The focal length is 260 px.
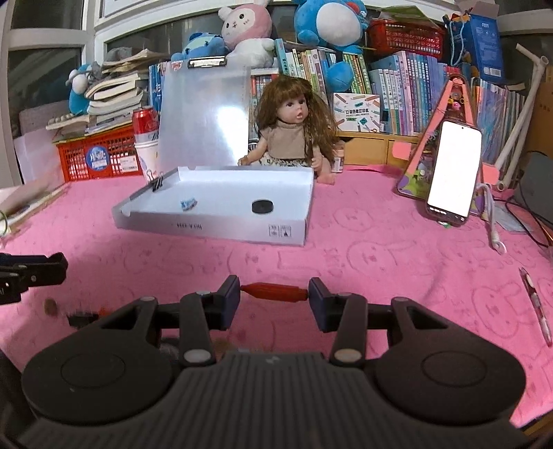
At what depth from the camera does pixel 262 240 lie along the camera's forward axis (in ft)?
1.044

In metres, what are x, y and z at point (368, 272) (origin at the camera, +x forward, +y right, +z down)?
(0.266, 0.104, 0.058)

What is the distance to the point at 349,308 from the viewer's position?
0.083 meters

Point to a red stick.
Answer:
(274, 292)

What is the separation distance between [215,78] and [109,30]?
2.090 feet

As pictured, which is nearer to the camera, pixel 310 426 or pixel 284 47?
pixel 310 426

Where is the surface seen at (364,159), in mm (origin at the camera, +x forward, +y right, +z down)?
(600, 223, -151)

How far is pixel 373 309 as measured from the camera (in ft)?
0.283

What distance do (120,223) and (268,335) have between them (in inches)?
11.69

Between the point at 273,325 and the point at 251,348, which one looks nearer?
the point at 251,348

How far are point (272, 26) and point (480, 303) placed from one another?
0.776 m

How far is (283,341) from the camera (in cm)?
19.3

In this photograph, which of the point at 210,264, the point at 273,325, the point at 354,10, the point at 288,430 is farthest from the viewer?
the point at 354,10

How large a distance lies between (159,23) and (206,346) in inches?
39.65

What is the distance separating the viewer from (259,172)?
20.13 inches

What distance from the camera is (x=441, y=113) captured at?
34.6cm

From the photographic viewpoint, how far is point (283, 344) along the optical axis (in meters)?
0.190

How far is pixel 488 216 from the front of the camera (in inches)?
13.33
